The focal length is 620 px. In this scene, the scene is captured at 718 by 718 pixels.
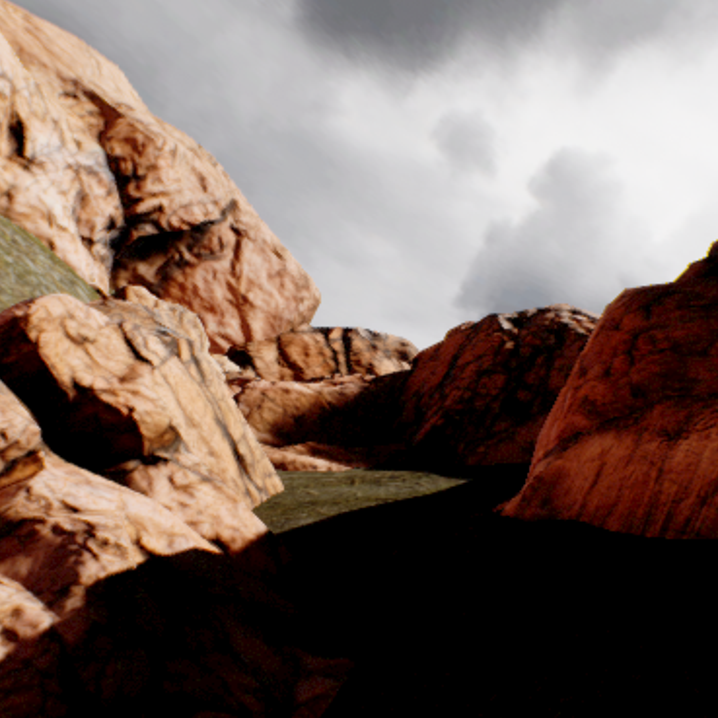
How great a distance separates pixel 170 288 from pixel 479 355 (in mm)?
35419

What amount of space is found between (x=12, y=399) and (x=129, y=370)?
3349mm

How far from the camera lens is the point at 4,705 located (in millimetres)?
6951

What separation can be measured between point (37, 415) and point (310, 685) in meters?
10.0

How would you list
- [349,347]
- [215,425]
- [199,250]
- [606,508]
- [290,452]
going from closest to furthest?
[606,508] < [215,425] < [290,452] < [199,250] < [349,347]

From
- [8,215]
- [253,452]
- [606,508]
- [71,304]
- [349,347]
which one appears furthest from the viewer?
[349,347]

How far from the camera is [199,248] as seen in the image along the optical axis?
60833 mm

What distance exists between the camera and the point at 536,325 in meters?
34.5

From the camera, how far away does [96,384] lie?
1576 centimetres

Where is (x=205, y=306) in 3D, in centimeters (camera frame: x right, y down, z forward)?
(-1509, -509, 6112)

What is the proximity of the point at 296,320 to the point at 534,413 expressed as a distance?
135 feet

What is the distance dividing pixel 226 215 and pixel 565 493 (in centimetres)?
5435

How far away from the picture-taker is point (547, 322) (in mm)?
34572

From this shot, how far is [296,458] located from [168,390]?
37.7ft

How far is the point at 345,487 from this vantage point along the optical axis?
23156 millimetres

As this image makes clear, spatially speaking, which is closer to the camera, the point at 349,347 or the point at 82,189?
the point at 82,189

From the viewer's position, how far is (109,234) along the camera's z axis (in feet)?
176

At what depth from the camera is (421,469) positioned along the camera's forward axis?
1003 inches

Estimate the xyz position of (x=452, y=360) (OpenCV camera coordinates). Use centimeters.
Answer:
(546, 14, 3658)

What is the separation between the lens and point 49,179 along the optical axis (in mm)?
47135

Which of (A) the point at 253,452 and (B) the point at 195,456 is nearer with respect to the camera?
(B) the point at 195,456

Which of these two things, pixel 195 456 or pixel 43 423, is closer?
pixel 43 423

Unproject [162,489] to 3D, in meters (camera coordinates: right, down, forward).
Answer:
(-4.87, 3.23, 15.34)
